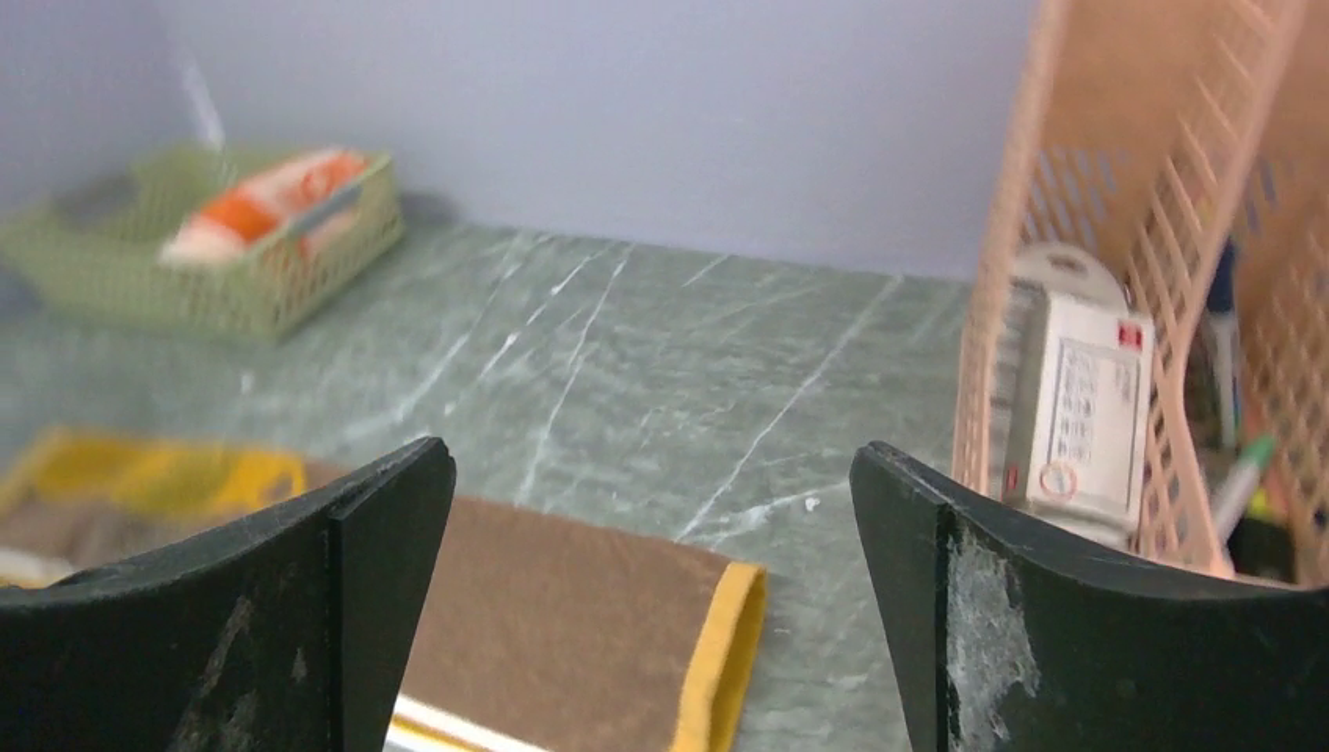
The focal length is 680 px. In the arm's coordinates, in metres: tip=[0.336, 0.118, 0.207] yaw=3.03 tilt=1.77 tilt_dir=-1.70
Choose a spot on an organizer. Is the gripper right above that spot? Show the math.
Organizer: at (1165, 157)
Going straight down, the gripper lands: below the image
Gap right in the image ≈ 0.268 m
Gap up in the image ≈ 0.259 m
Image right, in the arm's axes = (cos(yaw), sin(yaw)) = (cos(3.03), sin(3.03)) = (-0.994, 0.111)
Image up, in the arm's axes = (-sin(yaw), cos(yaw)) = (-0.111, -0.994)
Move = gap right · image right + gap up · image up = 0.268 · (-0.994, 0.111) + 0.259 · (-0.111, -0.994) = (-0.295, -0.228) m
New position = tip + move = (0.336, 0.118) + (-0.295, -0.228) = (0.041, -0.110) m
Length of the move = √((-0.295)² + (-0.228)²) = 0.373 m
Lined up (within 0.02 m)? 0.373 ≥ 0.02, so no
